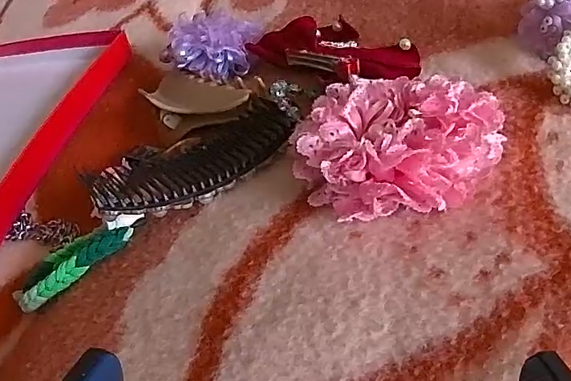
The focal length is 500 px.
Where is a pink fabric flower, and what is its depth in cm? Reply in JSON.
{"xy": [380, 145], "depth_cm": 20.2}
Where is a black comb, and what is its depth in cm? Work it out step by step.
Position in the image: (216, 156)
Endpoints: (96, 209), (295, 119)
Span in pixels = √((295 − 96)² + (209 − 119)²) = 218 px
Physical span ≈ 12.0 cm
Depth = focal length × physical span / span in pixels = 500 × 12.0 / 218 = 27.5 cm
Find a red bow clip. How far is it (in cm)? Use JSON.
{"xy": [331, 51], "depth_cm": 30.1}
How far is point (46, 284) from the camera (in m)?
0.229
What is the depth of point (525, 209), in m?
0.205
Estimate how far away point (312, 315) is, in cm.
18.7
